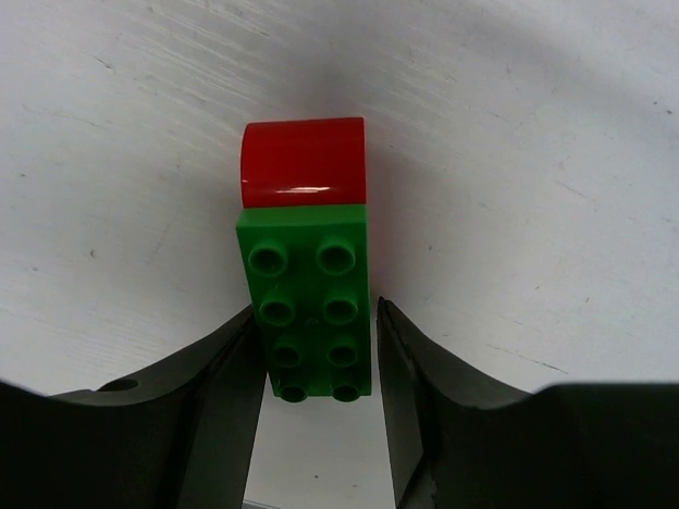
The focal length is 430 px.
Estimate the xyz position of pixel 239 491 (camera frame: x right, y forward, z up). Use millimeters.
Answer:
(-25, 107, -60)

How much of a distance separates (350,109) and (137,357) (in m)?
0.13

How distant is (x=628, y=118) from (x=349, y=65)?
0.07 metres

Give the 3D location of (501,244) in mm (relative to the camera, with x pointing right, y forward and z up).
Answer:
(51, 134, 3)

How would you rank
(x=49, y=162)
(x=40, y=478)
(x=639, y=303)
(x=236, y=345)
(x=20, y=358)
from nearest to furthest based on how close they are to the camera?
1. (x=40, y=478)
2. (x=236, y=345)
3. (x=49, y=162)
4. (x=639, y=303)
5. (x=20, y=358)

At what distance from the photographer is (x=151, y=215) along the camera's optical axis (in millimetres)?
133

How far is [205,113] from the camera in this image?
0.378 ft

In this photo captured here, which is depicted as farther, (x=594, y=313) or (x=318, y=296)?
(x=594, y=313)

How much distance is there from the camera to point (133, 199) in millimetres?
130

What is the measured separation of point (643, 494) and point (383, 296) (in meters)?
0.12

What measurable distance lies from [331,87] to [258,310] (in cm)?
6.1

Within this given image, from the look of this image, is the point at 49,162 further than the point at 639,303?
No

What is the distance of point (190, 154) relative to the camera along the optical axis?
12.2cm

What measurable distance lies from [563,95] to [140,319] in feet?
0.51

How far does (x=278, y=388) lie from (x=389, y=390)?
39 mm

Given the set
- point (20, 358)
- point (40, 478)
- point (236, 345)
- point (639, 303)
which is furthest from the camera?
point (20, 358)

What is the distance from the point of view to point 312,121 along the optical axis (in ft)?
0.35

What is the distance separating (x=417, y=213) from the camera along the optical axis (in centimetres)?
13.0

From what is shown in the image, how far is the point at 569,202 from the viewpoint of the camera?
0.13 m

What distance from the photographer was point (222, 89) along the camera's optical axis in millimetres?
112

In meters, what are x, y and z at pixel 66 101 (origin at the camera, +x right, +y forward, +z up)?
(-0.073, 0.115, 0.041)

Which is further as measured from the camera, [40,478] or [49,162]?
[49,162]

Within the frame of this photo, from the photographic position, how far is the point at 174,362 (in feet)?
0.30
